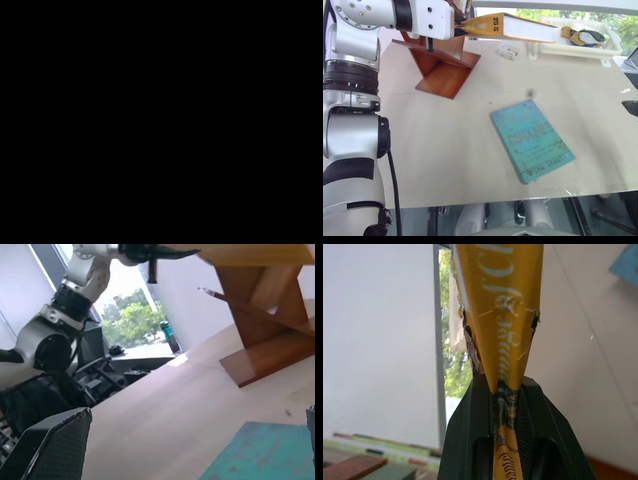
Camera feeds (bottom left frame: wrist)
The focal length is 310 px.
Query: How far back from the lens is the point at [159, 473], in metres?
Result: 0.437 metres
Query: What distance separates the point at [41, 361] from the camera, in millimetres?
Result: 491 millimetres
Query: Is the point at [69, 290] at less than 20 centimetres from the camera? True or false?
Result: false
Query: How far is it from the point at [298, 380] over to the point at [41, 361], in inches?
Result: 15.9 inches
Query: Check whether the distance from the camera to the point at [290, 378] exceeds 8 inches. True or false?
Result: true
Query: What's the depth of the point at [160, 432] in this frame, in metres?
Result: 0.537 metres
